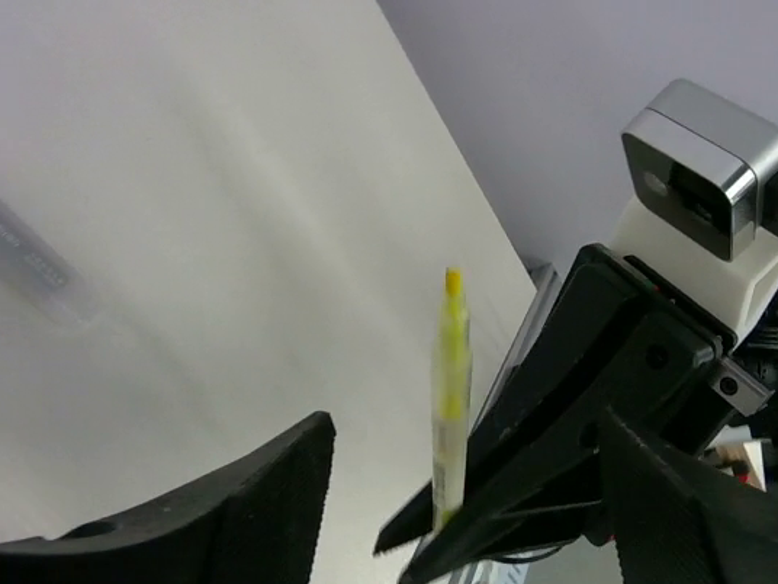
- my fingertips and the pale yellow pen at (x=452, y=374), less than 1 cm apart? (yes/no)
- no
